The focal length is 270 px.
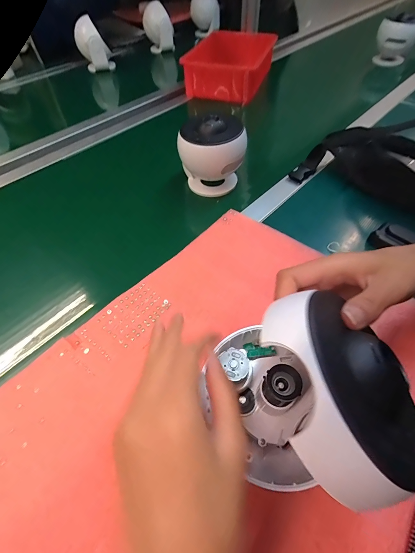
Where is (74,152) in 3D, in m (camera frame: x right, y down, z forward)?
(-0.308, -0.286, 0.631)

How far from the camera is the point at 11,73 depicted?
919mm

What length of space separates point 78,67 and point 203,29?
1.922ft

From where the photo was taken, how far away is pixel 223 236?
41.8 cm

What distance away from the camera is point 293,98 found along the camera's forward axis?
118.1cm

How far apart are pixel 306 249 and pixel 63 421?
0.366 meters

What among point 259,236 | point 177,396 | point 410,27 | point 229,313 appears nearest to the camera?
point 177,396

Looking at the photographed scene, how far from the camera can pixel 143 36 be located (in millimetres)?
1103

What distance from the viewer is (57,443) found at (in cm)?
26.4

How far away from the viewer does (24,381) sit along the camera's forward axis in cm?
29.8

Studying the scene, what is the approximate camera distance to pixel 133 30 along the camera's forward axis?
1.139 metres

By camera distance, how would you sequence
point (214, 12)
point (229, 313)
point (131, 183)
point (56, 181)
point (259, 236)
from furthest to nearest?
point (214, 12), point (131, 183), point (56, 181), point (259, 236), point (229, 313)

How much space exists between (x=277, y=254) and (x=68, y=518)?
0.363 metres

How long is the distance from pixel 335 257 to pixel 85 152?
0.651m

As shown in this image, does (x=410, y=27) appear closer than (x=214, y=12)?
Yes

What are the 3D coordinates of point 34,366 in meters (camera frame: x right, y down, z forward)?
(-0.195, 0.102, 0.307)

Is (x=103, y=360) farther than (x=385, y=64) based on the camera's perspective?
No

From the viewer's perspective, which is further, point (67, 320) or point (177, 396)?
point (67, 320)

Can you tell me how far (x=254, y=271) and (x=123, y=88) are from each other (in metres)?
1.266

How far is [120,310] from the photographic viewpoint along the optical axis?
0.351 metres

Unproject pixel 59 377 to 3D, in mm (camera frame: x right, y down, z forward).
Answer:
(-163, 111, 299)

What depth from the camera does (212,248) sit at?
1.326ft

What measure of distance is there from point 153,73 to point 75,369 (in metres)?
1.263
